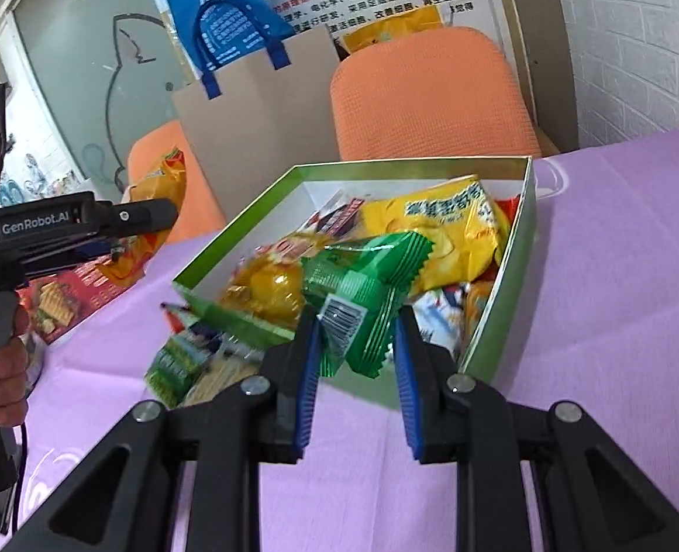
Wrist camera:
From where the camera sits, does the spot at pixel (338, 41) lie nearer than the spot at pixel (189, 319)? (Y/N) N
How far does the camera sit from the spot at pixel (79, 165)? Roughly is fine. 1298 mm
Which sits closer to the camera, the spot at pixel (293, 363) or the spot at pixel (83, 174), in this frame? the spot at pixel (293, 363)
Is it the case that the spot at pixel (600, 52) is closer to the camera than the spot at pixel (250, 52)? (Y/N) Y
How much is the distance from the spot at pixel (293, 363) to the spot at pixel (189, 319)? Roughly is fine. 272 mm
